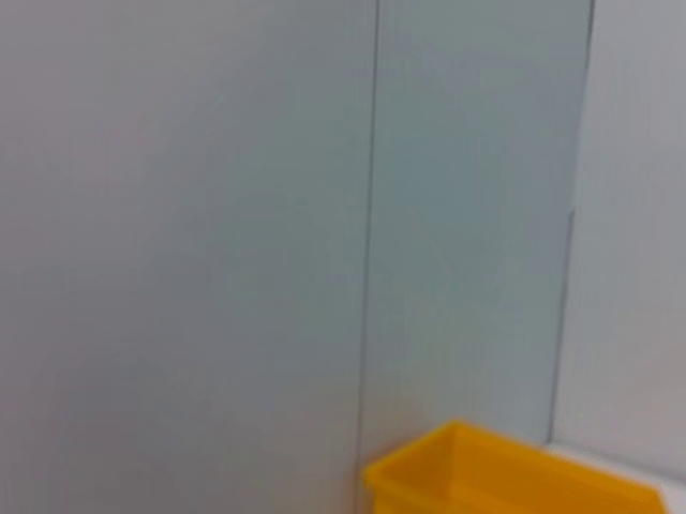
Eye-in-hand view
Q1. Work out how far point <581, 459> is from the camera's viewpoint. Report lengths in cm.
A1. 82 centimeters.

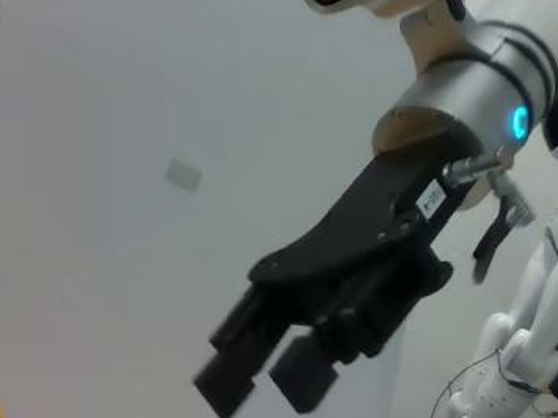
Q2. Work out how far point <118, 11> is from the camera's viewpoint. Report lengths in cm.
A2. 81 centimeters.

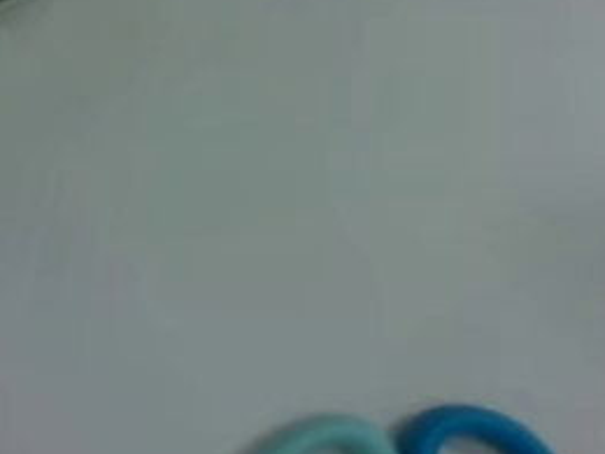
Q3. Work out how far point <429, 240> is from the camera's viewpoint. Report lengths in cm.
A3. 22 centimeters.

